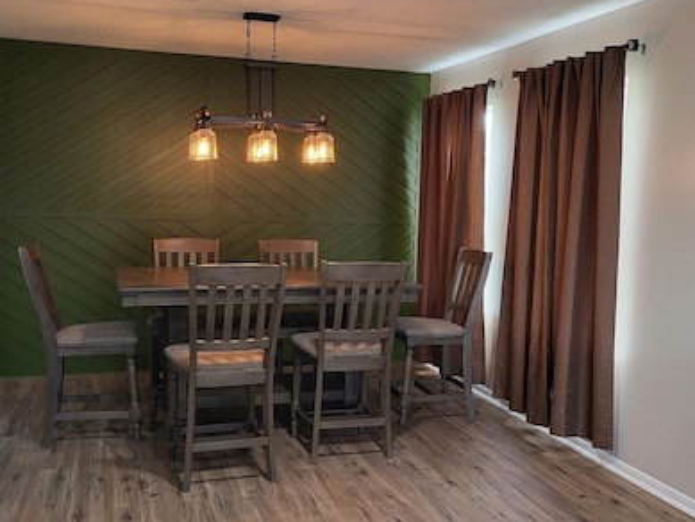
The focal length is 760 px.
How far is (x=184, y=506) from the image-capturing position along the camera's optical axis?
3.36 metres

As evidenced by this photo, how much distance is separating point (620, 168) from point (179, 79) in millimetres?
3413

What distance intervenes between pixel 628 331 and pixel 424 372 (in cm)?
221

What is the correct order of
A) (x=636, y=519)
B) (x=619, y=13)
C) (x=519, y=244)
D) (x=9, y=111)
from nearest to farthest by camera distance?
(x=636, y=519) → (x=619, y=13) → (x=519, y=244) → (x=9, y=111)

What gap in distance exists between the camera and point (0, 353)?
5.58 m

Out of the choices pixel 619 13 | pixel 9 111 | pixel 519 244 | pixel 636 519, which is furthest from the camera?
pixel 9 111

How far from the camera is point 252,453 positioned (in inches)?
160

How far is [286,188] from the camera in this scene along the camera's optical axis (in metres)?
6.12

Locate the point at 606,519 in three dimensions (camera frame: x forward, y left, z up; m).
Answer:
(3.27, -1.13, -1.13)

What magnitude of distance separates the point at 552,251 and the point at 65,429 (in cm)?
297

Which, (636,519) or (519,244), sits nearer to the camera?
(636,519)

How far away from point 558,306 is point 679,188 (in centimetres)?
98

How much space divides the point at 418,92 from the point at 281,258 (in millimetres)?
1939

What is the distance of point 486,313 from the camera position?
17.4 ft

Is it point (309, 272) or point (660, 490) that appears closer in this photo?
point (660, 490)

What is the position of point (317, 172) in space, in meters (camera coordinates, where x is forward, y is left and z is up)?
(6.20, 0.24, 0.71)

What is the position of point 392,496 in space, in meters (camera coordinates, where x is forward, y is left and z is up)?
(3.51, -0.21, -1.09)

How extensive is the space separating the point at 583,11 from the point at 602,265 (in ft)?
4.42

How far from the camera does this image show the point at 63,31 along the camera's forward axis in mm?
5028

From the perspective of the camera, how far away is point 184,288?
13.3 feet

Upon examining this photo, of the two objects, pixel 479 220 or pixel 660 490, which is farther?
pixel 479 220

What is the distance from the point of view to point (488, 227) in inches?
208

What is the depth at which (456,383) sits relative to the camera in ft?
17.7
